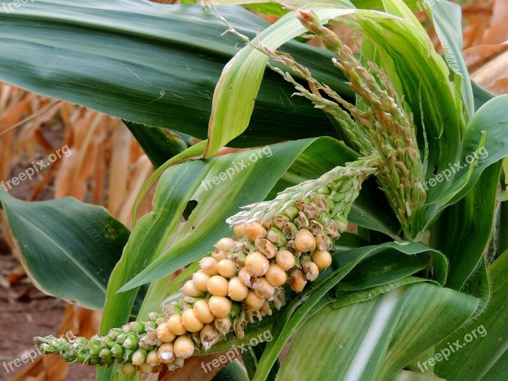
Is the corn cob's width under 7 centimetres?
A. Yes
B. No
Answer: A.
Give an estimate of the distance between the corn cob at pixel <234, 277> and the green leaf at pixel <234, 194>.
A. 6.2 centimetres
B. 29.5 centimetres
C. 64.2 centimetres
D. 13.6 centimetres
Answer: A.
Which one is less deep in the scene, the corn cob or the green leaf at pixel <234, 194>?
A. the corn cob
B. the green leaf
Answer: A.
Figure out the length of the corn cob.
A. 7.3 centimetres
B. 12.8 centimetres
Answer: B.
